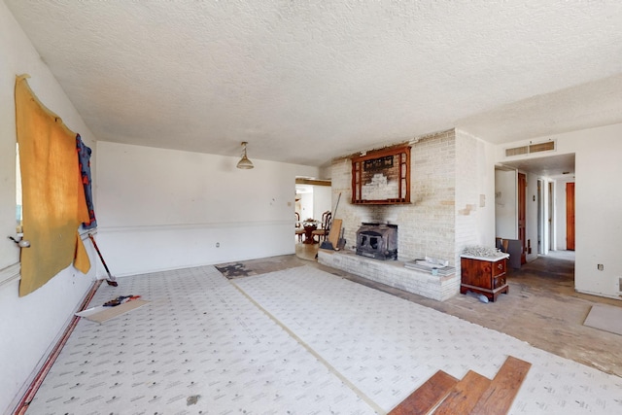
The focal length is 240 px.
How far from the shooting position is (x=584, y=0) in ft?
4.70

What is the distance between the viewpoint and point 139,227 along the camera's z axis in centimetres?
500

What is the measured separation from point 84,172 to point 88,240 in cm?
139

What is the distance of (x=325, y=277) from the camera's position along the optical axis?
4.64 m

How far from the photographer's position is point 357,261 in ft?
15.9

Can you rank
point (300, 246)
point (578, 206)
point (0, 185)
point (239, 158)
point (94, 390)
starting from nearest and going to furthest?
point (0, 185)
point (94, 390)
point (578, 206)
point (239, 158)
point (300, 246)

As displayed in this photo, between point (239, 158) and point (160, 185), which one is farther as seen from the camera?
point (239, 158)

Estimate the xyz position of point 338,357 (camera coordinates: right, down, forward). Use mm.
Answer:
(248, 1339, 2172)

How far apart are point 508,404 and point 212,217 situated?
571cm

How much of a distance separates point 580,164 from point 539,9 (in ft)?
12.3

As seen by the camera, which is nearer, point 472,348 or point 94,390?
point 94,390

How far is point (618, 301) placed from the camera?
3.48 metres

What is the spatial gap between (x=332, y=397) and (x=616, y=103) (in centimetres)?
444

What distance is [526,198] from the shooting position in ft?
19.6

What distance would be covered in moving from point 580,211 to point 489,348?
10.9 ft

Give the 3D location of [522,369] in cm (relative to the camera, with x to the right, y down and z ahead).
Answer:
(173, 133, 199)

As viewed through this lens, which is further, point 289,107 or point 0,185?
point 289,107

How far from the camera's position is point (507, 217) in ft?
18.0

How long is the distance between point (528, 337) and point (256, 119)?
413cm

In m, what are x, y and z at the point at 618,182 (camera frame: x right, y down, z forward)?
(4.50, -0.37, 3.55)

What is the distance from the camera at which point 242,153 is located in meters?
5.71

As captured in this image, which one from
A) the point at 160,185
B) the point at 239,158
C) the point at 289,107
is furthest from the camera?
the point at 239,158

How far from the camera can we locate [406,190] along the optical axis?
14.8 ft
